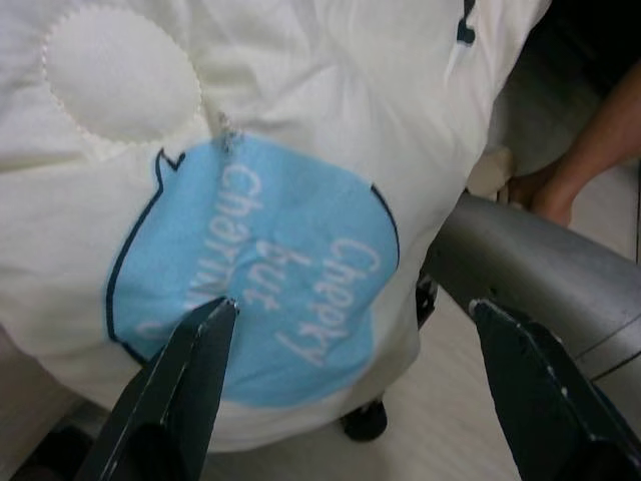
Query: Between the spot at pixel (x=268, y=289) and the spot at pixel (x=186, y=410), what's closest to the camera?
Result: Closer: the spot at pixel (x=186, y=410)
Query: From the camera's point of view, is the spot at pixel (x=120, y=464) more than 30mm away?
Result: Yep
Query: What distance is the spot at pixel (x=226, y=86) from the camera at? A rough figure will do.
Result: Approximately 107mm.
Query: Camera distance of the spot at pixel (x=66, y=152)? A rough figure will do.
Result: Looks like 94mm.
